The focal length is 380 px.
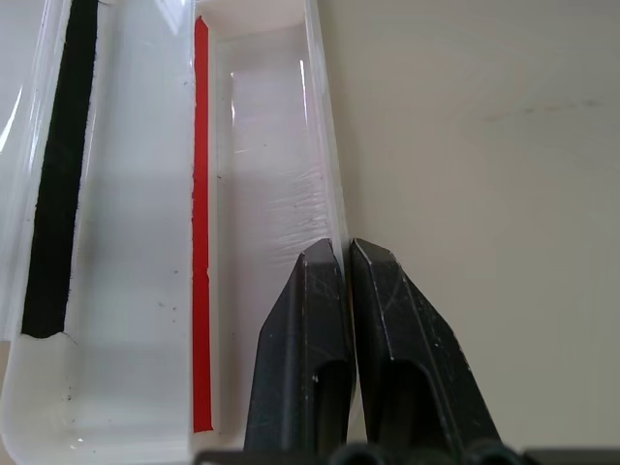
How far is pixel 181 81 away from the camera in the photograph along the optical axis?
126mm

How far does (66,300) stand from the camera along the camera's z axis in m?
0.104

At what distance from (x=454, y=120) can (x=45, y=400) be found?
0.136 meters

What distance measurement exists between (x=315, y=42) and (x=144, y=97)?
58mm

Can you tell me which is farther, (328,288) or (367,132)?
(367,132)

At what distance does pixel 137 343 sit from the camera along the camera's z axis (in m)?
0.100

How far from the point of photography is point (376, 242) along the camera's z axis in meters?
0.102

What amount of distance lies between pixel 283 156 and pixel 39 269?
0.075 metres

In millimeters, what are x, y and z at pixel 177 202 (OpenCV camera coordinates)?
(-39, -9, 114)

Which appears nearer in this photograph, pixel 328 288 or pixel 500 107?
pixel 328 288

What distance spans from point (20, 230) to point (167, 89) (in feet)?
0.200

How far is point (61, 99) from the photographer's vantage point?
0.116 meters

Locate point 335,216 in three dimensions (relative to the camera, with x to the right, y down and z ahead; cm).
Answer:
(0.7, -0.5, 10.1)

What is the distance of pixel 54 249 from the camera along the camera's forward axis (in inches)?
4.15

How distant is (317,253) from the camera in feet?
0.288

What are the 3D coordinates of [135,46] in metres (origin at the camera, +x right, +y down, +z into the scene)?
(-0.060, -0.065, 0.131)

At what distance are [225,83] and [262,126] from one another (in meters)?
0.020

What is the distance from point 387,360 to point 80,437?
3.35 inches

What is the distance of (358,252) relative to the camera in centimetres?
8.4

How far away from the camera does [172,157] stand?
0.119 m

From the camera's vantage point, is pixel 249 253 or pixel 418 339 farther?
pixel 249 253
